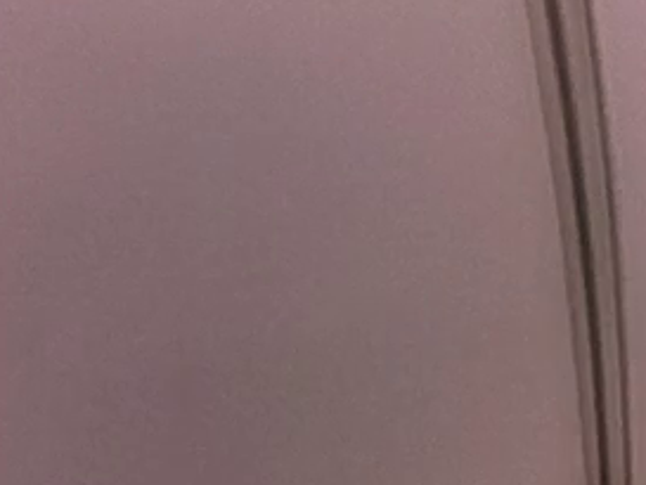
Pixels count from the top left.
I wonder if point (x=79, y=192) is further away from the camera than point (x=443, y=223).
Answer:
no
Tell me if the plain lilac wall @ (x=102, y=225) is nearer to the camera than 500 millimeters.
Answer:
yes
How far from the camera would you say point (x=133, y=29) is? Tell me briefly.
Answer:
Roughly 208 millimeters.
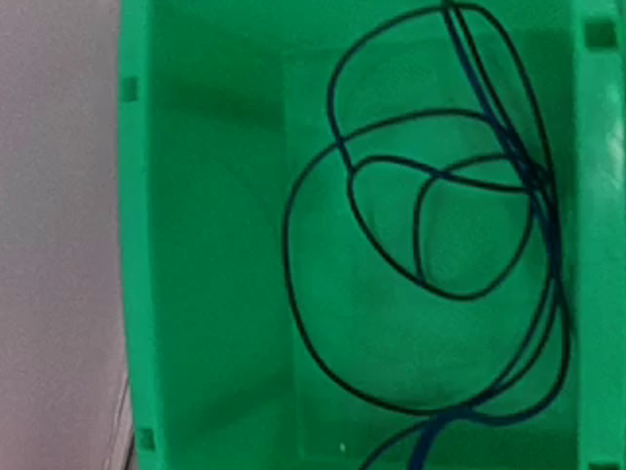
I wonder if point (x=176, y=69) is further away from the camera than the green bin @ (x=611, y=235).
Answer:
yes
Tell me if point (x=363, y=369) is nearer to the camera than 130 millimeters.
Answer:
no
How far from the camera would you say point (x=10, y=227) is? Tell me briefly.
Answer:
Roughly 228 millimeters.
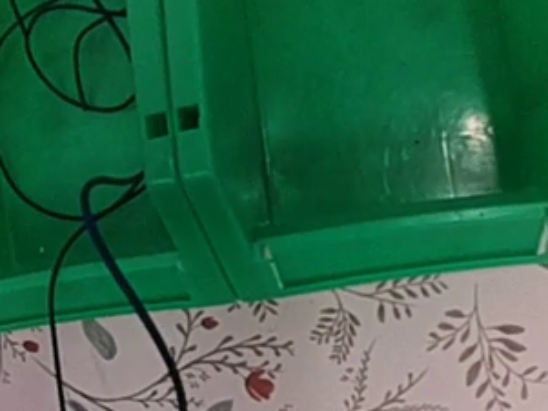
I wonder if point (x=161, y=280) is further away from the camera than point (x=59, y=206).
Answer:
no
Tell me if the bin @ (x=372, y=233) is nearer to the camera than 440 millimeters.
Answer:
yes
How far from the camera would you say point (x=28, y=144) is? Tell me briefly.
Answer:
Roughly 263 millimeters.
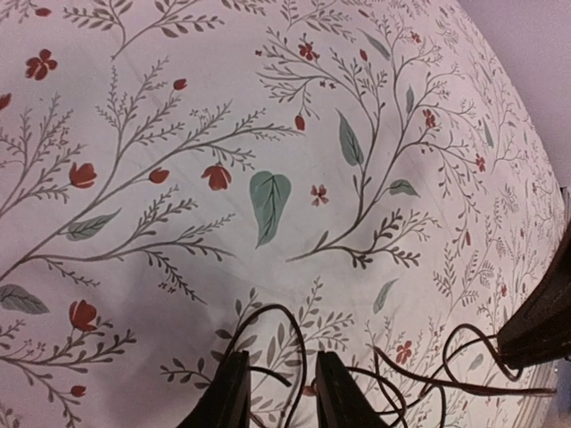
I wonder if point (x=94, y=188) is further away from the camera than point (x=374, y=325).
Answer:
no
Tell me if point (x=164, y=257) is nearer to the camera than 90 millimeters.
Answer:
no
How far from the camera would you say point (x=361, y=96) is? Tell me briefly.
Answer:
Roughly 173 millimeters.
